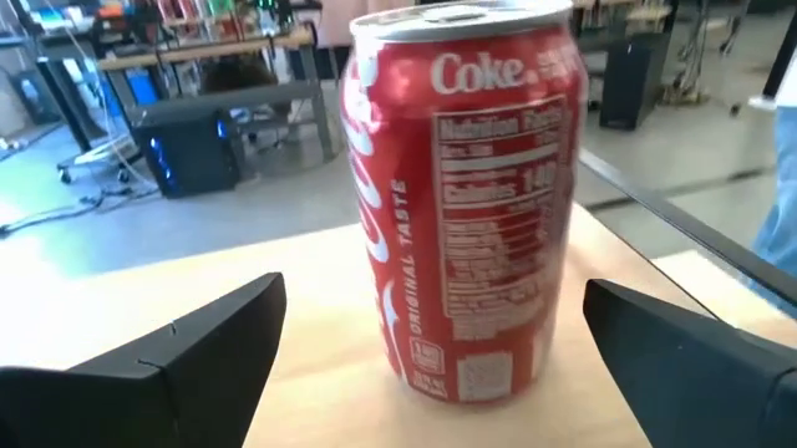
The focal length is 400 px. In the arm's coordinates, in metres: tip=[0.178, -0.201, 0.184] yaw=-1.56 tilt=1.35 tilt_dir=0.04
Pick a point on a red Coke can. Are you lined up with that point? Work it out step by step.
Red Coke can: at (463, 198)
Going straight down, the gripper lands at: (445, 291)
Offset right in the image ≈ 0.007 m
Offset up in the image ≈ 0.004 m
Image right, in the arm's axes = (cos(yaw), sin(yaw)) = (cos(-1.56), sin(-1.56)) = (0.011, -1.000)
Image up, in the arm's axes = (-sin(yaw), cos(yaw)) = (1.000, 0.011)
Move = offset right * image right + offset up * image up = 0.007 * (0.011, -1.000) + 0.004 * (1.000, 0.011) = (0.004, -0.007) m
Target = tip + move = (0.178, -0.201) + (0.004, -0.007) = (0.182, -0.208) m
Distance to move = sqrt(0.004^2 + (-0.007)^2) = 0.008 m
Lined up (within 0.02 m)? 0.008 < 0.02, so yes
